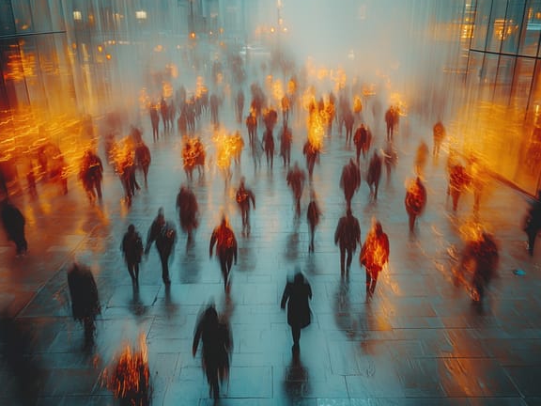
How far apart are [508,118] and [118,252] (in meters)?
12.3

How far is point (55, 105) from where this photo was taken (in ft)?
57.0

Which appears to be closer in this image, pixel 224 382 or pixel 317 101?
pixel 224 382

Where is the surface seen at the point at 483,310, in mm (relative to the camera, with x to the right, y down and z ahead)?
(3528, 1783, 7138)

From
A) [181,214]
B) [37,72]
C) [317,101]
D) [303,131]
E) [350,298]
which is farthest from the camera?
[317,101]

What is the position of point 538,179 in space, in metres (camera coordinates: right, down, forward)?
(7.49, -0.67, 12.04)

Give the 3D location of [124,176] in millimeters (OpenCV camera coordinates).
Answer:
(-3832, -701, 11517)

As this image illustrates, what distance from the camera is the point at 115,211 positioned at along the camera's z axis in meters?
11.2

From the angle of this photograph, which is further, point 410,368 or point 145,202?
point 145,202

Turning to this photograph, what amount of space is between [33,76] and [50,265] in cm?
944

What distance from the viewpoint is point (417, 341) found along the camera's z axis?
6.46m

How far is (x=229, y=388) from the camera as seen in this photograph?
18.5 ft

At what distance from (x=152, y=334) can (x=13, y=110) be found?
1088cm

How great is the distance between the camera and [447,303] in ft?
24.1

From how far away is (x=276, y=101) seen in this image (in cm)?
2325

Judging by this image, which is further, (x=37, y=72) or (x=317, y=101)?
(x=317, y=101)

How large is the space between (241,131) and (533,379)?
48.4 feet

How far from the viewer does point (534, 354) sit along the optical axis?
6147 mm

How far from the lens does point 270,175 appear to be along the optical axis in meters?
13.5

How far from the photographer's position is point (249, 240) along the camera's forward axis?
962 centimetres

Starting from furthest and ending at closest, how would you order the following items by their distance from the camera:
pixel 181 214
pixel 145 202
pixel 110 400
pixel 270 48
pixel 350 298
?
pixel 270 48 > pixel 145 202 > pixel 181 214 > pixel 350 298 > pixel 110 400

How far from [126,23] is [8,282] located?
118 feet

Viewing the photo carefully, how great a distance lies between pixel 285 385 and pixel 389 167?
861 cm
